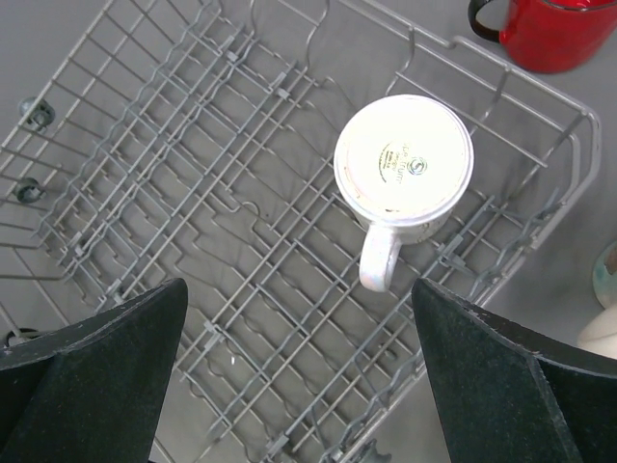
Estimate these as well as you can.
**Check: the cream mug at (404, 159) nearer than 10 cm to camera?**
No

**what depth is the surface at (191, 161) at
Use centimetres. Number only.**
42.8

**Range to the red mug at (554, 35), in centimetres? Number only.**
29.0

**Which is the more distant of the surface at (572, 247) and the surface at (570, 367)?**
surface at (572, 247)

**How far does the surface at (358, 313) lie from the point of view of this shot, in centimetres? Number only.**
35.0

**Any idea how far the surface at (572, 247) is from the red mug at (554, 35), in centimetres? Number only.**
16.9

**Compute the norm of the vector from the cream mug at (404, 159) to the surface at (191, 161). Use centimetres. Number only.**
27.5

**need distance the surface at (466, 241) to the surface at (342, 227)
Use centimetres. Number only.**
11.2

